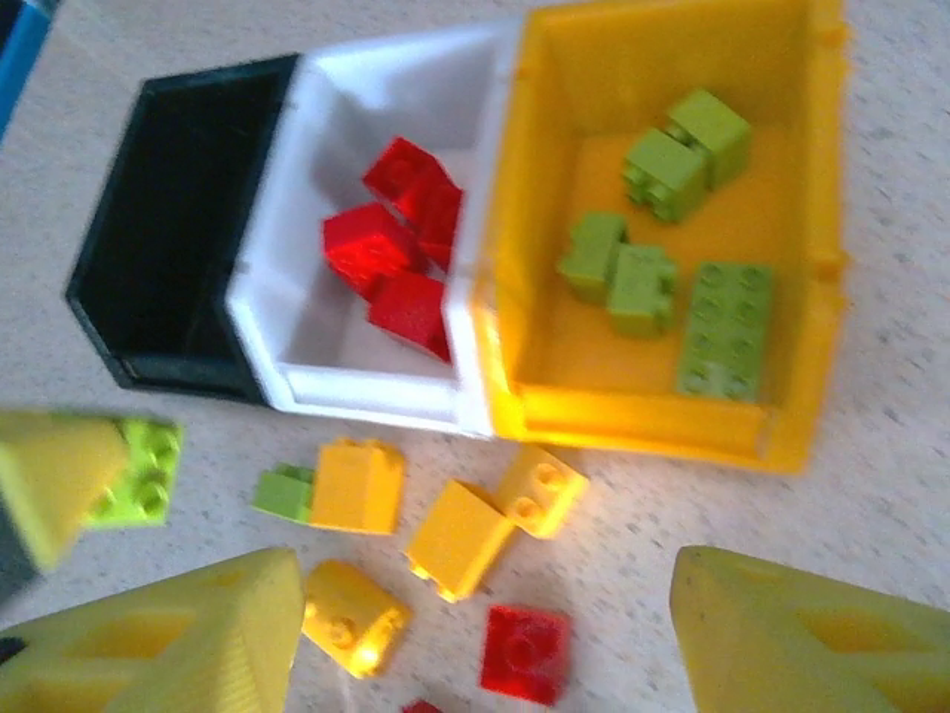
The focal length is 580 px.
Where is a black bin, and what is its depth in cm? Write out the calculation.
Pixel: (178, 254)
Edge pixels: (162, 391), (191, 73)
Span in pixels = sqrt((191 - 162)**2 + (391 - 73)**2) = 319 px
Actual span ~ 18.2 cm
Depth = focal length * actual span / span in pixels = 580 * 18.2 / 319 = 33.1 cm
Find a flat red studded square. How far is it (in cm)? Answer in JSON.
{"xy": [520, 651], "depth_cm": 23.0}
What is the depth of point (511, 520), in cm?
23.9
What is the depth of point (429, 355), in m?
0.307
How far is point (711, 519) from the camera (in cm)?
23.9
